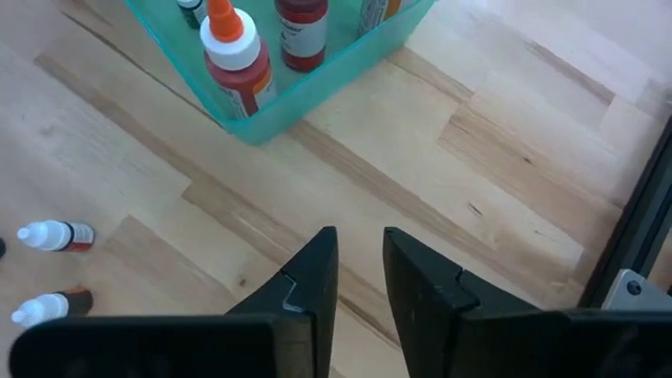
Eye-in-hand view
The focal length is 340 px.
Reaching the orange cap means the fingers travel 60 millimetres to the left, 72 millimetres up and 74 millimetres forward.
To land the fingertips on the bottle at (236, 48), translate the gripper 58 millimetres to the left, 61 millimetres up and 80 millimetres forward.
